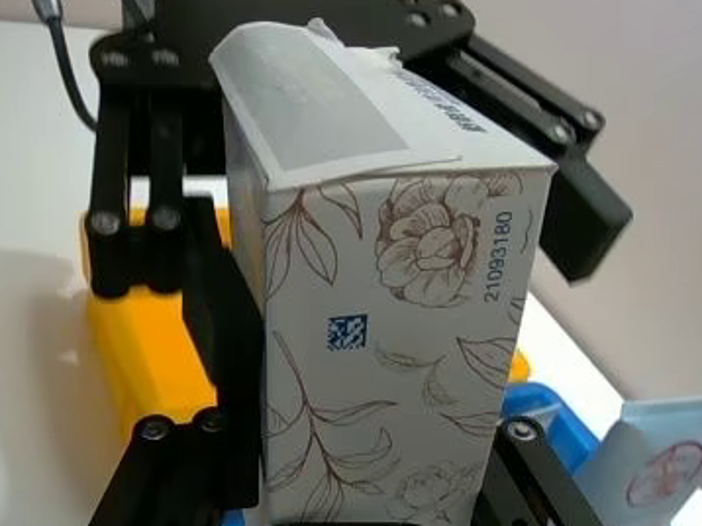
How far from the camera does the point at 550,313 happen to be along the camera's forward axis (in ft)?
2.30

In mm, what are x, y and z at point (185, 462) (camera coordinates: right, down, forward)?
(-32, 38, 144)

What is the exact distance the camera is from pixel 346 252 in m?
0.11

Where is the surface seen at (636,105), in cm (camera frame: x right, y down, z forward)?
(21.5, -11.9, 61.8)

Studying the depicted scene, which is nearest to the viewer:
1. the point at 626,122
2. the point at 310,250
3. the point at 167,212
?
the point at 310,250

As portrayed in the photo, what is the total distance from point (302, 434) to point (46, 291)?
440 millimetres

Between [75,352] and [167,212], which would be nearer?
[167,212]

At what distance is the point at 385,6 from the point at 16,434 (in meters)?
0.34

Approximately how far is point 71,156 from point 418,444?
597 mm

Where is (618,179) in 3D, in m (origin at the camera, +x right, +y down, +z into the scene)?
(0.209, -0.064, 0.635)

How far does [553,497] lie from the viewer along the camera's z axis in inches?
5.69

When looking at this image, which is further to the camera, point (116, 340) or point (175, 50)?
point (116, 340)

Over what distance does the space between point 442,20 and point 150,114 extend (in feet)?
0.24

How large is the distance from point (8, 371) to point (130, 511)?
356 mm

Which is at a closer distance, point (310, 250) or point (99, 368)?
point (310, 250)

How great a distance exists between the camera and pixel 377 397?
122mm

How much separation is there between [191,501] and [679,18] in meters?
0.56

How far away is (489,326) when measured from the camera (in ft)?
0.40

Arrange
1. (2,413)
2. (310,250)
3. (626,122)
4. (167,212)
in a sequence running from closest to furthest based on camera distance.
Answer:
(310,250) → (167,212) → (2,413) → (626,122)

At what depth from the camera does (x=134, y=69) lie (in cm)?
16.1

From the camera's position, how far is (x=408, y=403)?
0.12 metres

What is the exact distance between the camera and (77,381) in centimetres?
45.6

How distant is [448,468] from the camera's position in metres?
0.14
